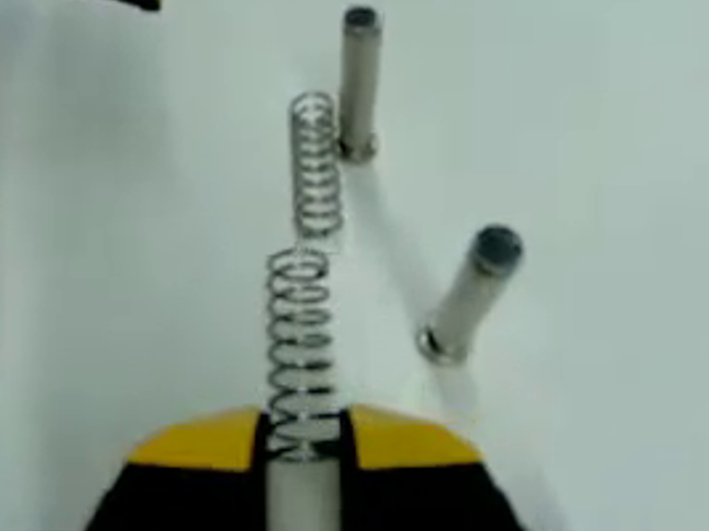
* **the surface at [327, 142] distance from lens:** 191 millimetres
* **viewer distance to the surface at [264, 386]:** 155 millimetres
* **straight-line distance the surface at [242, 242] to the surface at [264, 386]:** 47 millimetres
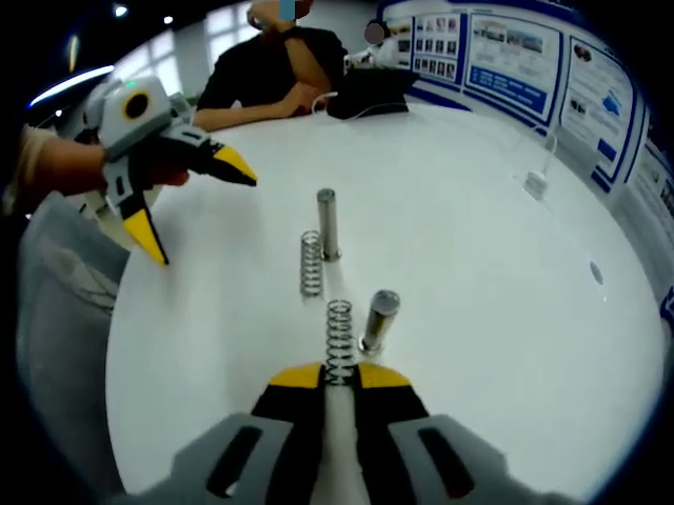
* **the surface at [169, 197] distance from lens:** 249 millimetres
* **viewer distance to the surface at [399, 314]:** 141 millimetres
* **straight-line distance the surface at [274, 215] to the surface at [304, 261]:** 72 millimetres
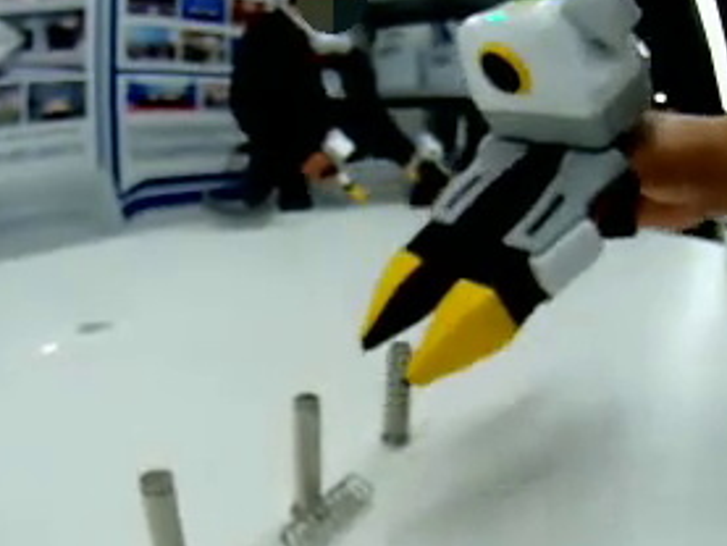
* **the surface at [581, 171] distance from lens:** 226 millimetres
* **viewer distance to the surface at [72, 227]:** 1069 millimetres
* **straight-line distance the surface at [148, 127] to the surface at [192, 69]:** 354 millimetres
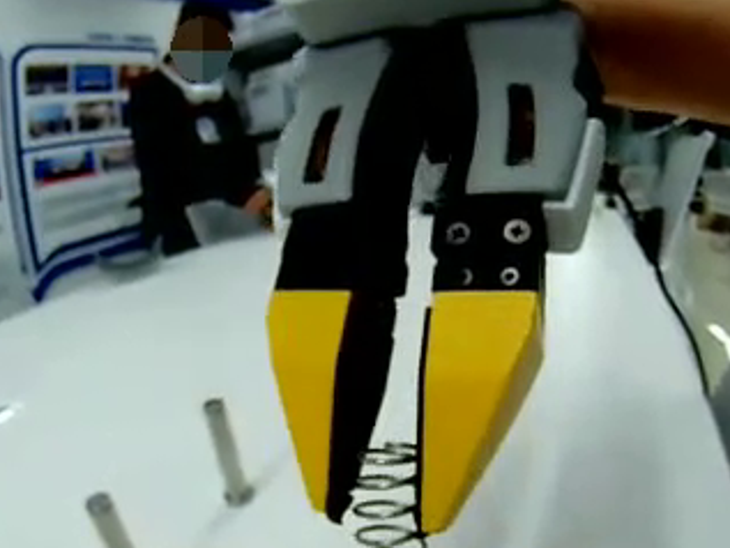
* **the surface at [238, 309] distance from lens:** 622 millimetres
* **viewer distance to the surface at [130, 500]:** 234 millimetres
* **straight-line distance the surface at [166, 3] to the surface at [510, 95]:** 3073 millimetres
